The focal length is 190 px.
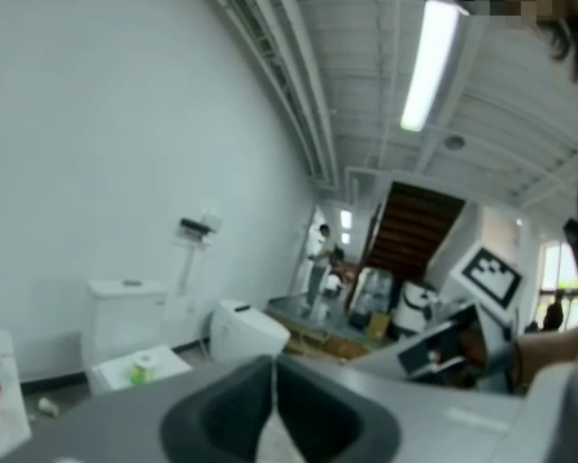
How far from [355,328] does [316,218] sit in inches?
90.80

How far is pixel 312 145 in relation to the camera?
2.658 meters

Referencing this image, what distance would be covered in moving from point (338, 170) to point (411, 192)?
1240mm

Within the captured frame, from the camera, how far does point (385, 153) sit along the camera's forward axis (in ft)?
8.774

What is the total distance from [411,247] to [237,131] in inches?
142.17

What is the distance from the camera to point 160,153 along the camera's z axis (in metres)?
0.943

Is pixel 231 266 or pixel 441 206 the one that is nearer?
pixel 231 266

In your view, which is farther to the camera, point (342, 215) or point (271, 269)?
point (342, 215)

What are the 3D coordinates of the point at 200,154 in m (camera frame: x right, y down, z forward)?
(-0.586, -0.529, 1.220)

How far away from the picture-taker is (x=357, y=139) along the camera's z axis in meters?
2.577

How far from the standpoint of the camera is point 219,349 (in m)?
1.355

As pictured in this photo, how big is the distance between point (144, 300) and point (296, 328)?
84.84 inches

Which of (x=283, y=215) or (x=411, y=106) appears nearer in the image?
(x=411, y=106)

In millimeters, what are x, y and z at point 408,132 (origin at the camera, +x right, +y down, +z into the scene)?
(1471, -1243, 2150)

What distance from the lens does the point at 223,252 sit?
1.656m

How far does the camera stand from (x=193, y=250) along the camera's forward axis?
1295 millimetres

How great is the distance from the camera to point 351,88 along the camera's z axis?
185.4cm

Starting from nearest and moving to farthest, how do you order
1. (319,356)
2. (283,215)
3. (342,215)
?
(319,356), (283,215), (342,215)

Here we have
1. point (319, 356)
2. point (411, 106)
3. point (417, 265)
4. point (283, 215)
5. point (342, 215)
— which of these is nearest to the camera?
point (411, 106)

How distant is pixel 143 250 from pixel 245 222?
1.045 metres

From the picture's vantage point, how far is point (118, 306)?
55.0 cm

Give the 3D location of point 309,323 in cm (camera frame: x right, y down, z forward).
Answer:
(29.7, 128.5, 254.5)

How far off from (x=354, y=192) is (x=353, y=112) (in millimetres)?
1608
